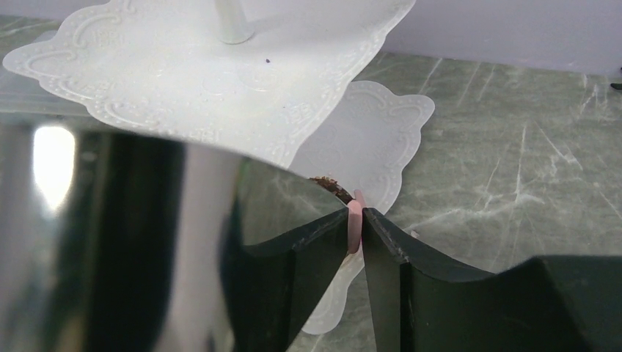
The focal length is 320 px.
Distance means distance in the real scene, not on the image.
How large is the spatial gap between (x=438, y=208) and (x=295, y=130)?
0.178 m

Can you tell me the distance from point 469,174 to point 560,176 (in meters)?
0.081

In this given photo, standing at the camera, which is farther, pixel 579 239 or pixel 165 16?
pixel 579 239

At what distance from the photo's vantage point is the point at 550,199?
0.271m

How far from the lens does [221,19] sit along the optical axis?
7.53 inches

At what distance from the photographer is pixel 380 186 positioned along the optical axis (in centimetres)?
27.0

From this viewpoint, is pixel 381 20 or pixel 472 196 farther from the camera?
pixel 472 196

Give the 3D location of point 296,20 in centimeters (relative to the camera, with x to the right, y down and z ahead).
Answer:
(-1.3, -10.2, 20.9)

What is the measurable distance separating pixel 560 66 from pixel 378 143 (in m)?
0.259

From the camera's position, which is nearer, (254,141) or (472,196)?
(254,141)

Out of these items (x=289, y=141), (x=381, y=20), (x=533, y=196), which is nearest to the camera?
(x=289, y=141)

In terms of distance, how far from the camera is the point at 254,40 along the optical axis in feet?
0.651

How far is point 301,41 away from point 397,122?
0.148 meters

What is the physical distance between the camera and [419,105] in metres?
0.315

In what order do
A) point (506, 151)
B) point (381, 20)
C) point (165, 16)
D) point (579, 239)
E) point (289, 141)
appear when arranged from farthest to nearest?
point (506, 151) > point (579, 239) > point (165, 16) > point (381, 20) > point (289, 141)

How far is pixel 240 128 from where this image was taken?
155mm

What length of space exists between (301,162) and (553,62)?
32.5 centimetres

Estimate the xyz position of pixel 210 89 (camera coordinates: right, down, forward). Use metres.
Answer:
(-0.058, -0.047, 0.175)

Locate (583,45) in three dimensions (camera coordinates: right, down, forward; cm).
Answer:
(29.8, -14.4, 35.2)

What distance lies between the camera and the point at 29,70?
0.183 meters

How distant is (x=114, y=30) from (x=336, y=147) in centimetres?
19.4

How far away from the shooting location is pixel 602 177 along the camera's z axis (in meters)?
0.282

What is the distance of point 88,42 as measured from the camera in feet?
0.660
